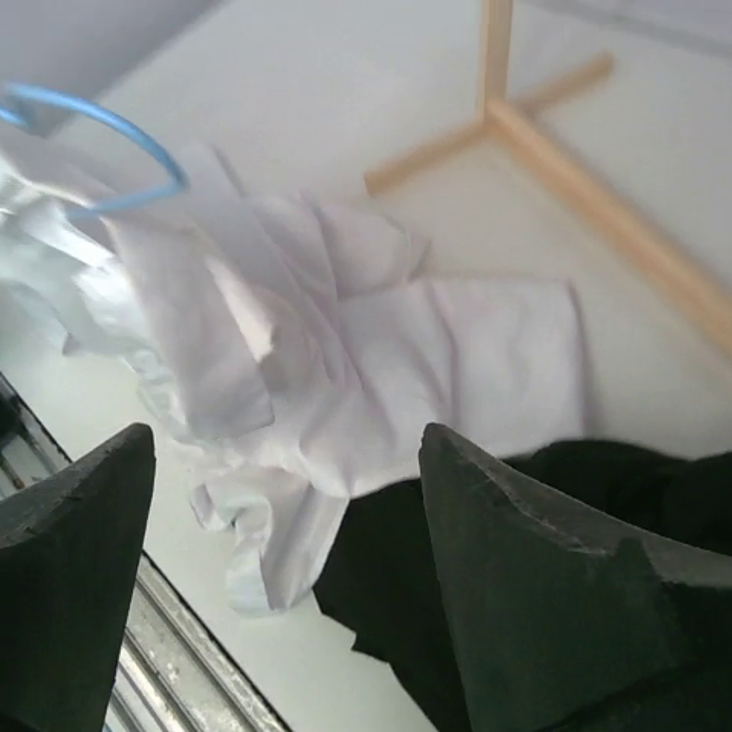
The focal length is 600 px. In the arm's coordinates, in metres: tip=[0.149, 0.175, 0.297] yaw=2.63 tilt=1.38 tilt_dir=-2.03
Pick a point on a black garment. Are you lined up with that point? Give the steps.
Black garment: pixel (714, 503)
Going straight down, the gripper lands at: (387, 579)
Gap right in the picture ≈ 0.181 m
Gap up in the picture ≈ 0.026 m
Picture right, in the arm's axes = (cos(yaw), sin(yaw)) = (cos(2.63), sin(2.63)) = (-0.872, 0.490)
Picture up, in the arm's axes = (-sin(yaw), cos(yaw)) = (-0.490, -0.872)
Move = gap right · picture right + gap up · picture up = 0.181 · (-0.872, 0.490) + 0.026 · (-0.490, -0.872) = (-0.171, 0.066) m
Target = tip + move = (0.149, 0.175) + (-0.171, 0.066) = (-0.022, 0.241) m
Distance to move = √((-0.171)² + 0.066²) = 0.183 m
Lined up (within 0.02 m)? 0.183 ≥ 0.02, so no
